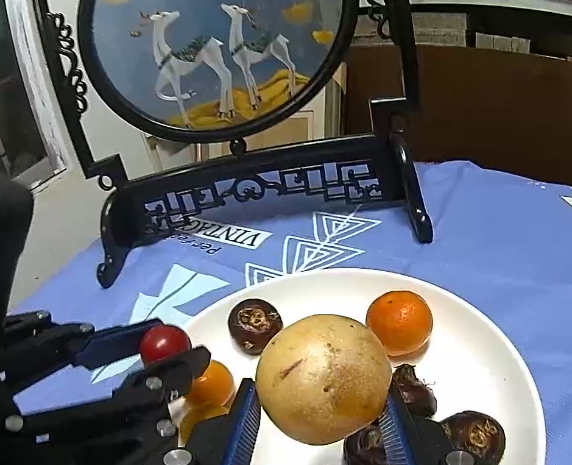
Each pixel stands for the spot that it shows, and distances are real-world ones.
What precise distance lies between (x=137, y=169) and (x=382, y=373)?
1.450 meters

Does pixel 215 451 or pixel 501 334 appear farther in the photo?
pixel 501 334

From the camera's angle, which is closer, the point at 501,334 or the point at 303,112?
the point at 501,334

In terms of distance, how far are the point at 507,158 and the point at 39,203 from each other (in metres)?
1.465

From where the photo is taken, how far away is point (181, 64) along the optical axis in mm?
367

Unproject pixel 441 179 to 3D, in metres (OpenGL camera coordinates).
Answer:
(0.205, 0.076, -0.468)

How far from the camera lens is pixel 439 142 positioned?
1.014m

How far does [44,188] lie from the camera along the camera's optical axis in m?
1.106

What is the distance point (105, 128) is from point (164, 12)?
1.065 meters

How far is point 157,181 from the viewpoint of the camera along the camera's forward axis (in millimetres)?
436

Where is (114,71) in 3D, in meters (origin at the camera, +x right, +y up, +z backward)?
(-0.196, 0.190, -0.370)

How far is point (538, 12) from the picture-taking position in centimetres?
70.9

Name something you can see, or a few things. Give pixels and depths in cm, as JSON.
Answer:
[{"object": "white plate", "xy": [501, 367], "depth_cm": 19.1}, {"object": "stand", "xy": [220, 19], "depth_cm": 34.0}, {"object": "mandarin", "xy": [398, 321], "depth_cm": 22.5}, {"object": "red cherry tomato", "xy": [164, 342], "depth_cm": 17.2}, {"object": "tan round fruit", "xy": [323, 389], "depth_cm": 9.1}]

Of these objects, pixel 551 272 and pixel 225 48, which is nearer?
pixel 551 272

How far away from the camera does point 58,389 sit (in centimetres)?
28.4

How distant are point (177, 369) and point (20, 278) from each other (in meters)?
1.254

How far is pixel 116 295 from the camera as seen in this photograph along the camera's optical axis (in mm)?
397

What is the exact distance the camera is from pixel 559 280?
27.0 cm
